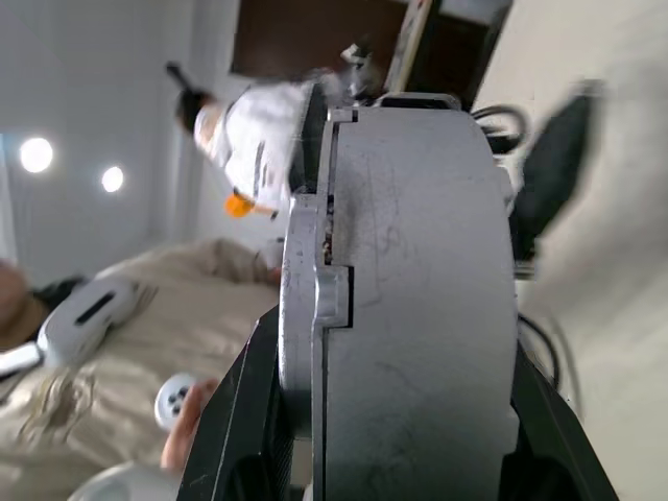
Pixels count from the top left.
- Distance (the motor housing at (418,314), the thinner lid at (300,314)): 2 centimetres
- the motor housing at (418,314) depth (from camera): 6 centimetres
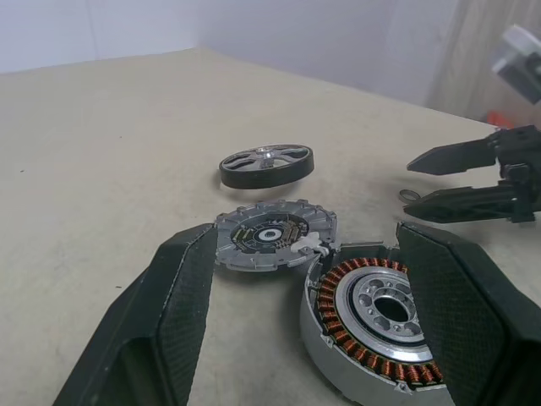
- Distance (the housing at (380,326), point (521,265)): 14 centimetres
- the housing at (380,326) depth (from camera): 16 centimetres
